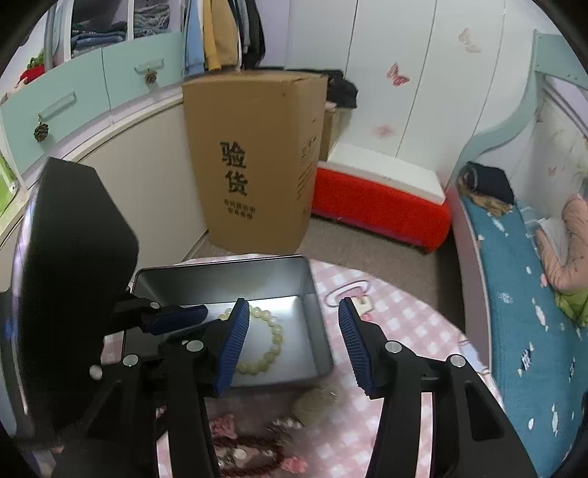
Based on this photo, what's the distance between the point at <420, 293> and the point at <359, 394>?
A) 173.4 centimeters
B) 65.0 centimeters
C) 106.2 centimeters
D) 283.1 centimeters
C
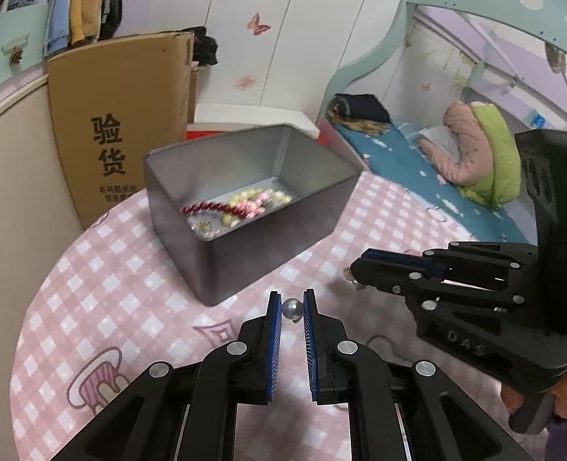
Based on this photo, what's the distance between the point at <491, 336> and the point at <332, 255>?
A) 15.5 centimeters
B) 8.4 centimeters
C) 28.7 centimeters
A
